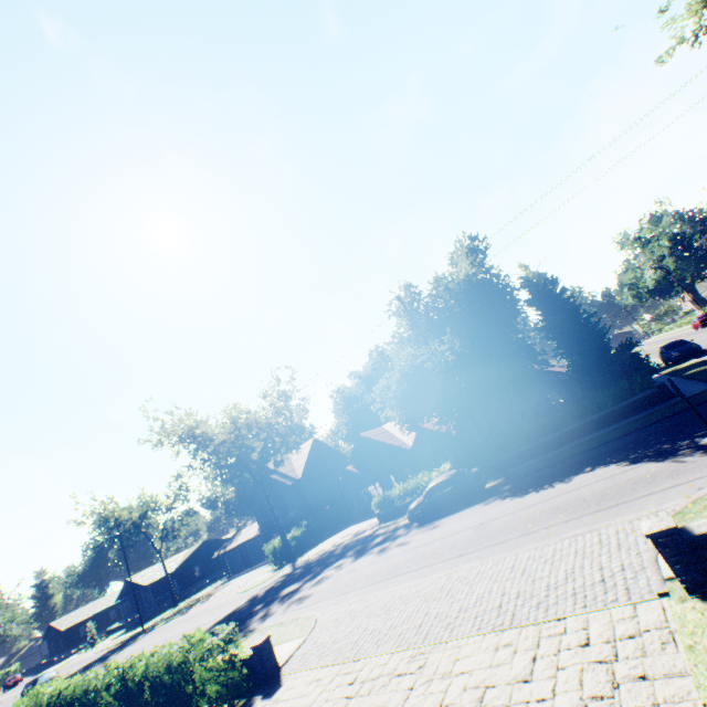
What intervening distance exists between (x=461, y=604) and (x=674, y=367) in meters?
28.6

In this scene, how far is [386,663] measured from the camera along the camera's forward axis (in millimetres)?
7664

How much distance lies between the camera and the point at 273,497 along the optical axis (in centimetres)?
4456

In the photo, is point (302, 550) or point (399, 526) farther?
point (302, 550)

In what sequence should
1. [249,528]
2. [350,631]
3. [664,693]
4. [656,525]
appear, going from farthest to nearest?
[249,528], [350,631], [656,525], [664,693]

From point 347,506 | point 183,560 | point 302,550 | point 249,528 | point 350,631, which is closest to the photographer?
point 350,631

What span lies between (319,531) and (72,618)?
217 ft

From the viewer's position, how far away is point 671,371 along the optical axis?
82.9 feet

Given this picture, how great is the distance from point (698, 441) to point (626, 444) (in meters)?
3.66

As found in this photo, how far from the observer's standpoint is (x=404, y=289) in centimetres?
2508

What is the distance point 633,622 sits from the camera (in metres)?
5.27

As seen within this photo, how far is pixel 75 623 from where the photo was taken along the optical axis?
2557 inches

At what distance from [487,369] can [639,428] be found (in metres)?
8.71

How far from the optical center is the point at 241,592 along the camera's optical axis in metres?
29.4

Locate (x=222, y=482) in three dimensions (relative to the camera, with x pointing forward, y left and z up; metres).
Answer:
(74.62, 27.63, -27.17)

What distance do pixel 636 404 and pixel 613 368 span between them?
2.35 metres

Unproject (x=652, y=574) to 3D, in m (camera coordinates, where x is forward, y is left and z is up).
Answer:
(5.90, -4.99, -3.70)

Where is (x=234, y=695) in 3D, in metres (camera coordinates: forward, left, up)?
(9.30, 3.13, -9.00)

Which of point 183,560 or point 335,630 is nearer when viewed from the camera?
point 335,630

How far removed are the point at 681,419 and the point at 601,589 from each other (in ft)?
36.9

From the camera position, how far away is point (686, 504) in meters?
7.43

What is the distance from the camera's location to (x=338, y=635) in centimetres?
1028

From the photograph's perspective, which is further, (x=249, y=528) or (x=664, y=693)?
(x=249, y=528)
